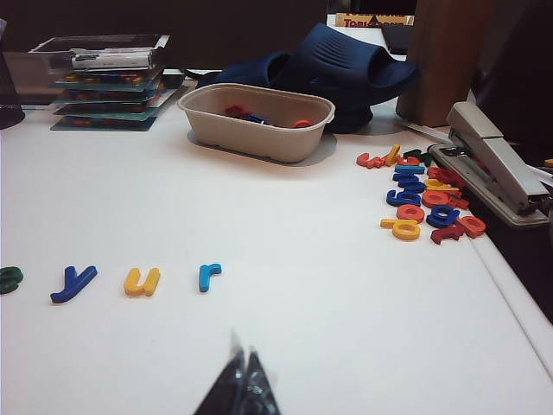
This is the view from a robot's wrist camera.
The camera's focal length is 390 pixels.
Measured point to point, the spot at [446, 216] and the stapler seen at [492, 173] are seven centimetres apart.
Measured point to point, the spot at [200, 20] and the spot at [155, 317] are fifty-three centimetres apart.
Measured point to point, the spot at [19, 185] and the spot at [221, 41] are forty centimetres apart.
